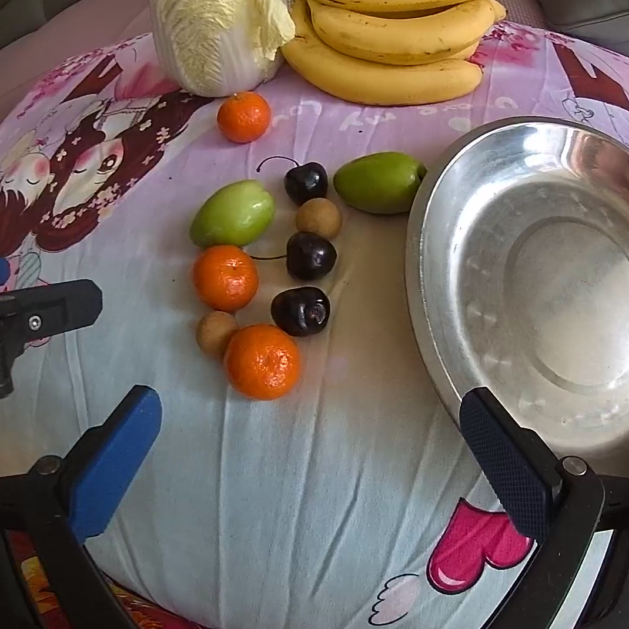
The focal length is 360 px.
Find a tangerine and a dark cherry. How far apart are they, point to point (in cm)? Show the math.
Tangerine: pixel (263, 357), depth ≈ 16.6 cm
Dark cherry: pixel (302, 309), depth ≈ 17.9 cm
Gap across the image ≈ 2.8 cm
Depth gap = 17.9 − 16.6 = 1.3 cm
Total distance = √(gap across the image² + depth gap²) = √(2.8² + 1.3²) = 3.1 cm
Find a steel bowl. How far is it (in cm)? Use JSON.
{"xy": [564, 283], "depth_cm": 18.0}
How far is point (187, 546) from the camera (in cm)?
15.0
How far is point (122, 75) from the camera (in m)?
0.359
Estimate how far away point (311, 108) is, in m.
0.266
